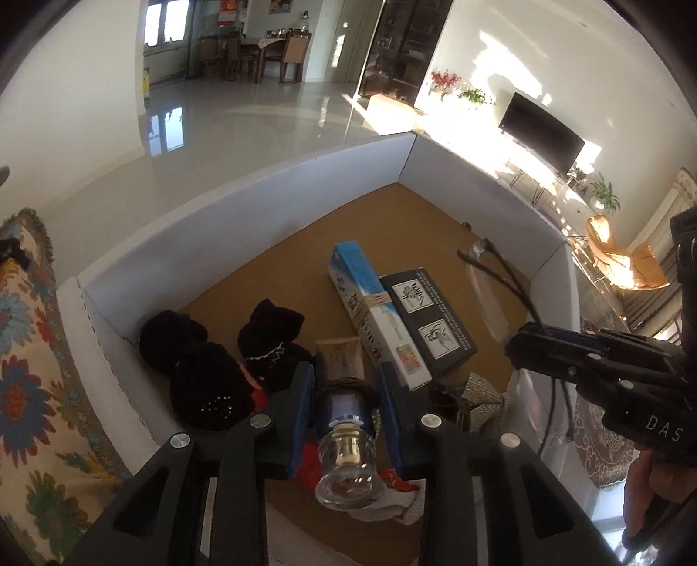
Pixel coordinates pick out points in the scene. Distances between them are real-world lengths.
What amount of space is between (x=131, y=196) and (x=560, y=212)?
11.351 feet

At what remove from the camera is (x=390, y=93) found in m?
2.351

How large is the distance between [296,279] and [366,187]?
19.8 centimetres

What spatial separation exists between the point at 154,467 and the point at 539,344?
16.5 centimetres

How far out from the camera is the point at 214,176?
129.8 cm

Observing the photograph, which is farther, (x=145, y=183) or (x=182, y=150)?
(x=182, y=150)

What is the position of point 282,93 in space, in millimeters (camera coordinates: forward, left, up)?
(2504, 724, 2556)

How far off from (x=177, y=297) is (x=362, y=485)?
0.219 meters

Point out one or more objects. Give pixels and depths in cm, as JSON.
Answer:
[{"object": "blue carton", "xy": [370, 314], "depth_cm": 21.1}, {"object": "woven bow", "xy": [477, 396], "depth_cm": 16.9}, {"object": "black carton", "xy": [429, 322], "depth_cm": 22.9}, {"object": "tube", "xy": [343, 400], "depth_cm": 9.7}, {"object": "box", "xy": [244, 213], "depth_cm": 22.9}]

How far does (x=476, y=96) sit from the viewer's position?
1.862m

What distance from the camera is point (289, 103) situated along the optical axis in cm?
227.7

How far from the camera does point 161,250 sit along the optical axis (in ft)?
0.566

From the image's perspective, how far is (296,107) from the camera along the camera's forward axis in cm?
220.9

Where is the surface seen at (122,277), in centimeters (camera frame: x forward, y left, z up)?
(15.0, 16.3, 1.7)

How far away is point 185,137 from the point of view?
153.4 cm

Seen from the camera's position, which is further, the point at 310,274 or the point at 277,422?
the point at 310,274

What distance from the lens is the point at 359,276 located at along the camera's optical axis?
0.229 meters

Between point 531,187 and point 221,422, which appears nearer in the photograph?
point 221,422
